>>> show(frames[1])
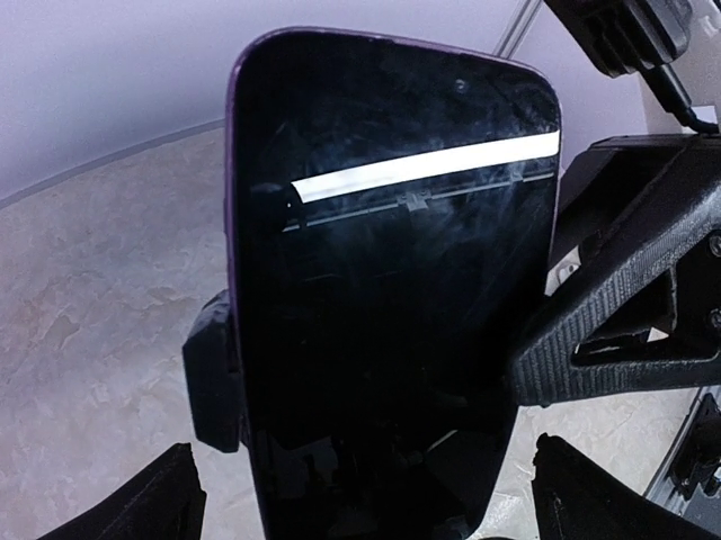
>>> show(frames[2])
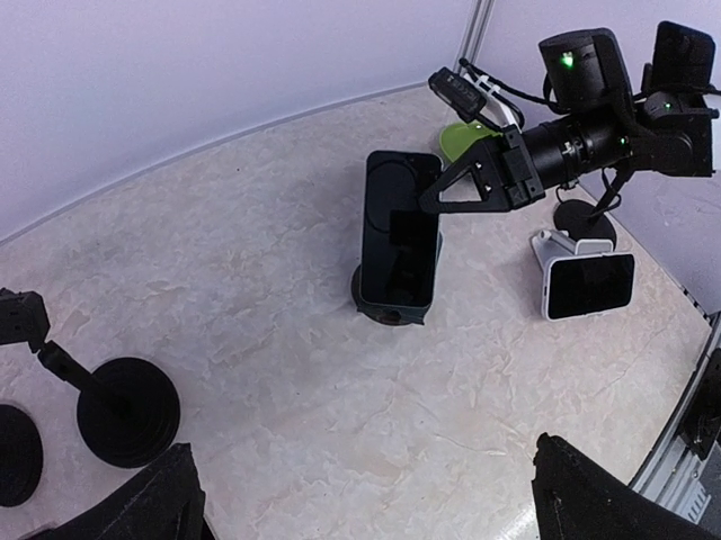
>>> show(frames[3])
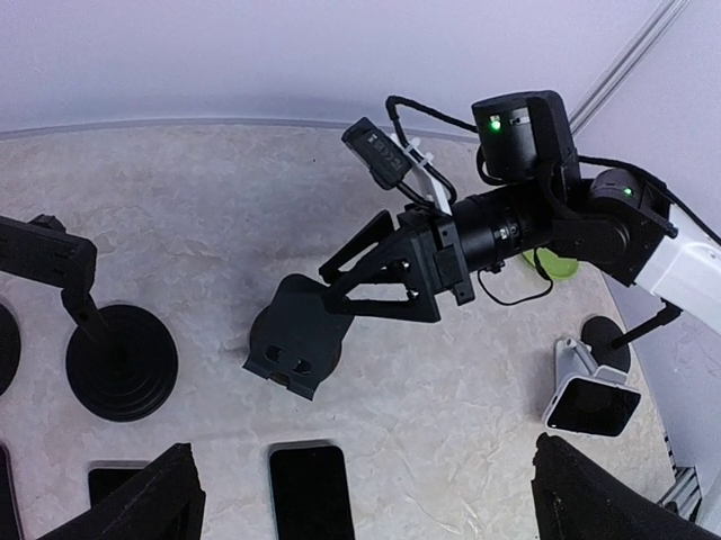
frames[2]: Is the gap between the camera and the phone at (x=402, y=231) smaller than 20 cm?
No
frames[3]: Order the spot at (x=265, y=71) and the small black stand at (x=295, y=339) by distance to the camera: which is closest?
small black stand at (x=295, y=339)
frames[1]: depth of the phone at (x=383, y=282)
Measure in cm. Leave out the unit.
7.2
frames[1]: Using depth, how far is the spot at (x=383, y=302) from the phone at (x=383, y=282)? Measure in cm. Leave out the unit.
0.4
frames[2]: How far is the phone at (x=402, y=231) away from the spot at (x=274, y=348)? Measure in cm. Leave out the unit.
17.4
